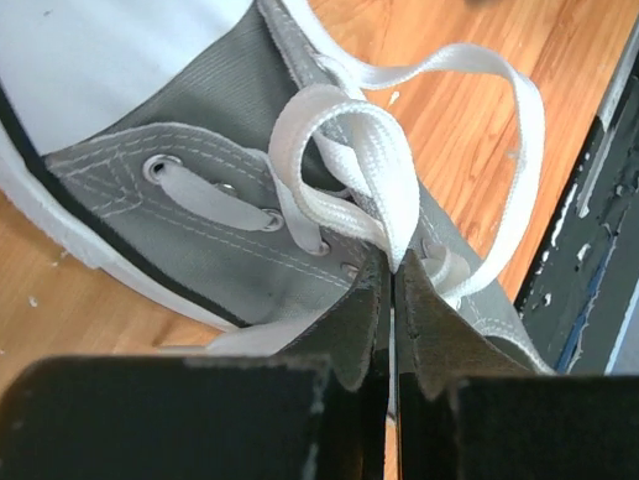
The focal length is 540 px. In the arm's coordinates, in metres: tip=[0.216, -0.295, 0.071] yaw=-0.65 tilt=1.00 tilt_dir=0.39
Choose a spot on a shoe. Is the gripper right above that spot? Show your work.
Shoe: at (143, 73)
Where the gripper would land: (284, 229)
Gap right in the picture ≈ -0.059 m
Gap up in the picture ≈ 0.047 m
Picture right, in the arm's axes = (cos(yaw), sin(yaw)) = (cos(-0.65), sin(-0.65)) = (0.796, -0.605)
Picture up, in the arm's axes = (-sin(yaw), cos(yaw)) = (0.605, 0.796)
Move = gap right × picture right + gap up × picture up = -0.059 × (0.796, -0.605) + 0.047 × (0.605, 0.796) = (-0.019, 0.073) m
Goal = tip + move = (0.216, -0.295) + (-0.019, 0.073) = (0.197, -0.222) m
Length of the move = √((-0.019)² + 0.073²) = 0.075 m
Lined up (within 0.02 m)? 0.075 ≥ 0.02, so no
